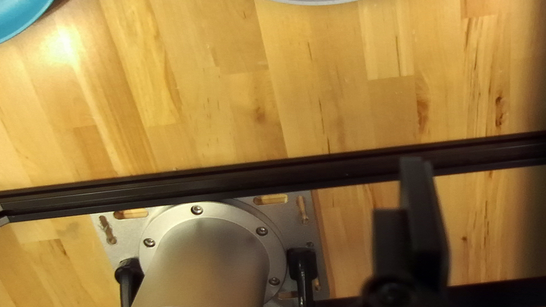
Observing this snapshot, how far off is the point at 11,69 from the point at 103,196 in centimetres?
11.4

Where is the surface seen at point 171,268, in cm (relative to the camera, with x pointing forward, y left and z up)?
(43.2, 7.2, -8.4)

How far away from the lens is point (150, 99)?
0.460 metres

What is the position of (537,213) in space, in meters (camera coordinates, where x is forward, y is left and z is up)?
(0.471, -0.227, -0.051)

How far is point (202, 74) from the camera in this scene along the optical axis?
17.56 inches

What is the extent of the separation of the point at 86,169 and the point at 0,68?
0.095m

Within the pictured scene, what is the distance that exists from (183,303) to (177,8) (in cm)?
20.3

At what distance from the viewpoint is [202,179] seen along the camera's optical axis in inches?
19.11

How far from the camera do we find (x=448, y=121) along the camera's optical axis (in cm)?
44.0

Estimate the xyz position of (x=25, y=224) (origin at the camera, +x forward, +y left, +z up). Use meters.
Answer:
(0.529, 0.209, -0.062)

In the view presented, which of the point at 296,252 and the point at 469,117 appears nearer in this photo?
the point at 469,117

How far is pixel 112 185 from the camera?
495mm

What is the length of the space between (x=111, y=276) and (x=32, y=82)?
0.186 m

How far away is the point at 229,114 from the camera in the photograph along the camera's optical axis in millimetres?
458

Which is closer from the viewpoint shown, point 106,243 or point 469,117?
point 469,117

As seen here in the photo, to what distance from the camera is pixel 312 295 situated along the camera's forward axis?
1.746ft

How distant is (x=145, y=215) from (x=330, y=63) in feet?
0.669

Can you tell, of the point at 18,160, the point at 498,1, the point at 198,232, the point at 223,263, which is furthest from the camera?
the point at 18,160

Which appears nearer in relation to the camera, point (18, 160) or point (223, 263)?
point (223, 263)

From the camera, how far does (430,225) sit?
0.111m

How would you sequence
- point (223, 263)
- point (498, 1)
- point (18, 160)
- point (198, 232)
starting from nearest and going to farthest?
point (498, 1) → point (223, 263) → point (198, 232) → point (18, 160)

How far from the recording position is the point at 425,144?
0.452 meters

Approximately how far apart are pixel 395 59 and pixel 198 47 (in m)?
0.143
